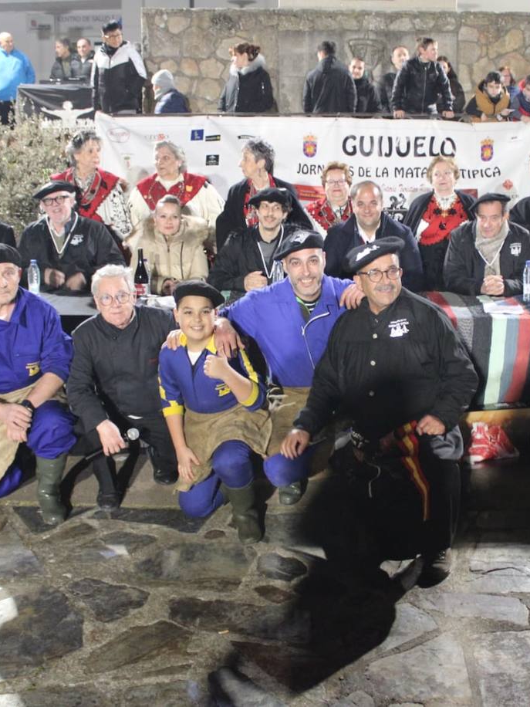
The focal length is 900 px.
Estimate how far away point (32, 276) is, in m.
5.926
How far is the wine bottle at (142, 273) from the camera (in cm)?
627.3
